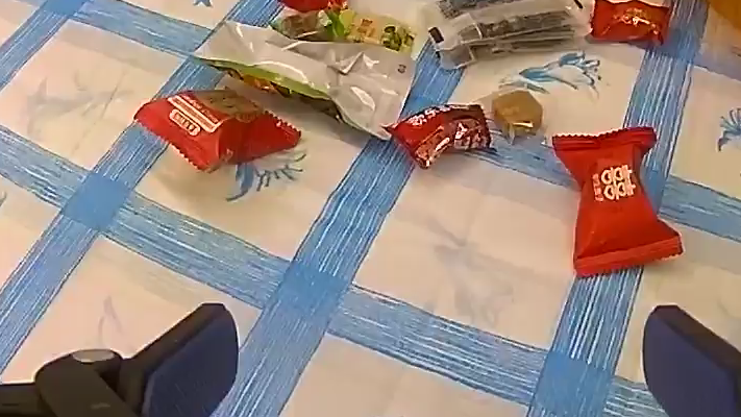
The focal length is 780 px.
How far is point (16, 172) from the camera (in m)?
0.360
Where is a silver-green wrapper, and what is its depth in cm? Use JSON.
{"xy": [314, 79], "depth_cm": 38.1}
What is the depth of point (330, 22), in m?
0.417
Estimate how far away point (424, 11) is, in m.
0.445
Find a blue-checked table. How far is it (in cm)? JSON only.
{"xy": [418, 302], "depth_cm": 32.5}
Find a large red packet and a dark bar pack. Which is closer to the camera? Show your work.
Large red packet: at (613, 200), depth ≈ 33.4 cm
Dark bar pack: at (502, 20), depth ≈ 41.3 cm
Compare the depths: 33.4 < 41.3
Closer to the camera: large red packet
